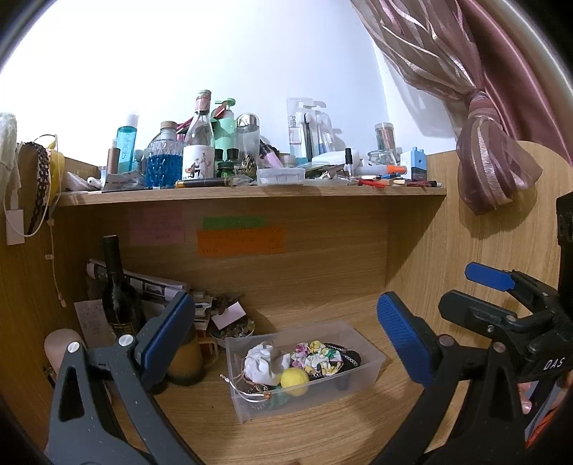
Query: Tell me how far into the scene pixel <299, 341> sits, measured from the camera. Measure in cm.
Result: 41.9 cm, roughly.
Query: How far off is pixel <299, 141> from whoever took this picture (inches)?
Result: Roughly 18.3 in.
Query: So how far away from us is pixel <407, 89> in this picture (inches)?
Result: 18.6 in from the camera.
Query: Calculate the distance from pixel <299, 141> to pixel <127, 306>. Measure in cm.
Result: 46.6 cm or so.
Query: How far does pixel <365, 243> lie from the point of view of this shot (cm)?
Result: About 58.5 cm from the camera.
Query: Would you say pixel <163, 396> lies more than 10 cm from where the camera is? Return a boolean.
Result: true
